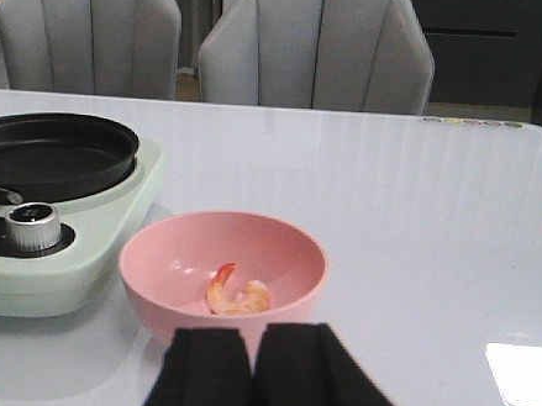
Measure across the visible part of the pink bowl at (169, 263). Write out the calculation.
Real size: about 12.2 cm
Edges: (118, 262), (316, 296)
Apparent size = sqrt((316 - 118)^2 + (296 - 262)^2) = 201 px
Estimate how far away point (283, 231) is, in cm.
43.2
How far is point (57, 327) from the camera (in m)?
0.411
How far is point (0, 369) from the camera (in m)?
0.374
